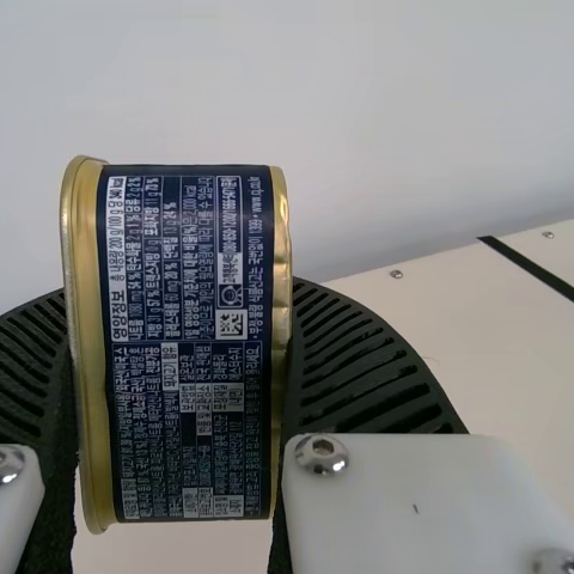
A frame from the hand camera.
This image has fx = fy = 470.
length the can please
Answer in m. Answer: Measured end to end, the can is approximately 0.081 m.
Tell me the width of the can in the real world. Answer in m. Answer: In reality, the can is 0.046 m wide.
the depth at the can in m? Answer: Measured from the camera, the can is 0.100 m away.
